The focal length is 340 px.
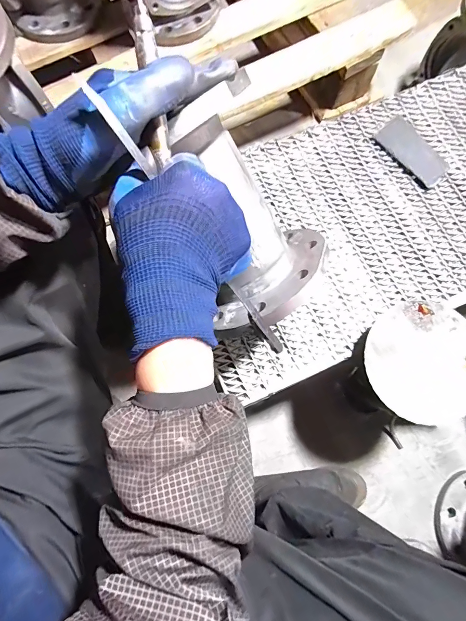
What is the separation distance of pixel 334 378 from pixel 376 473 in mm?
228

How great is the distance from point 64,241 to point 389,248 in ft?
1.567

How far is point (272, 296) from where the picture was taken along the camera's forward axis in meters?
0.388

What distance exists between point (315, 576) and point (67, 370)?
309mm

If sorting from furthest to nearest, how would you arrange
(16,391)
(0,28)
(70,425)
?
(0,28) → (70,425) → (16,391)

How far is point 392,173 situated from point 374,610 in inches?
23.27

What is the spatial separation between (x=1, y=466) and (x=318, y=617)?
0.995 ft

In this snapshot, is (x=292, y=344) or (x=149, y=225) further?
(x=292, y=344)

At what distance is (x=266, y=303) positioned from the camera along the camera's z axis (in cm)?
38.2

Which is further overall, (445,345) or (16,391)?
(445,345)

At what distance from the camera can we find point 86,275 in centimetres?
38.0

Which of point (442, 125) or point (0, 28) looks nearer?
point (0, 28)

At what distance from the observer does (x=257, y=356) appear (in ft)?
1.685

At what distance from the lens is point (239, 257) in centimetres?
25.2

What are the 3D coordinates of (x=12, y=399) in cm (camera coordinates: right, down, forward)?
(-20.6, 8.3, 31.8)

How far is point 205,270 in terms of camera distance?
0.228 meters

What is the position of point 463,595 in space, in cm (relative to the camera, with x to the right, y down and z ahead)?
(18.4, 22.8, 27.2)

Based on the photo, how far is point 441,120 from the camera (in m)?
0.606

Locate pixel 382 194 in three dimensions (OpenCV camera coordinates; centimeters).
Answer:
(25.4, -19.8, 57.8)

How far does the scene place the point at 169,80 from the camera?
0.236m

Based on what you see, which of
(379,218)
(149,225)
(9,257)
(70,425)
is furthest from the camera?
(379,218)

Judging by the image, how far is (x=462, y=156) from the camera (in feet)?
1.934

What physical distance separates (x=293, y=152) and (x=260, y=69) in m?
0.198
